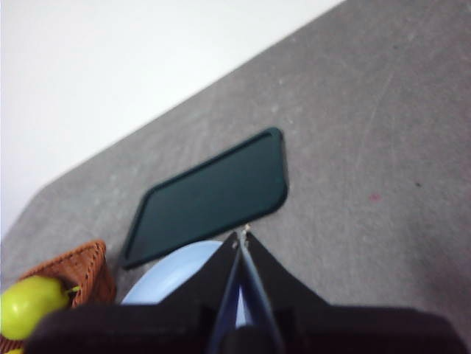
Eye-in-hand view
- L/R offset from the jaws to the green apple at pixel column 37, row 295: left by 10.3 inches
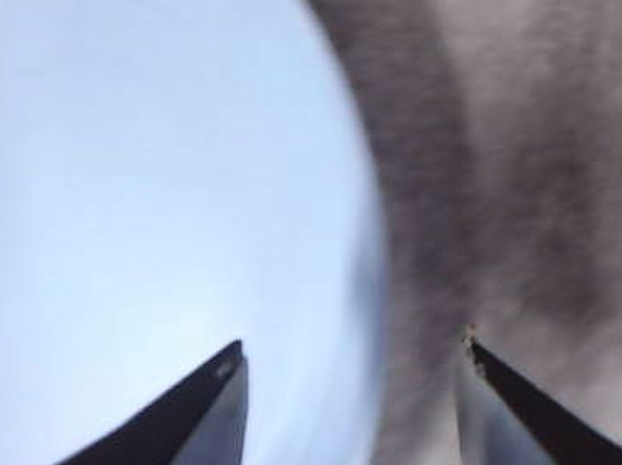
- L/R offset from the jaws to the plate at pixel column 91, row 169: left by 2.6 inches
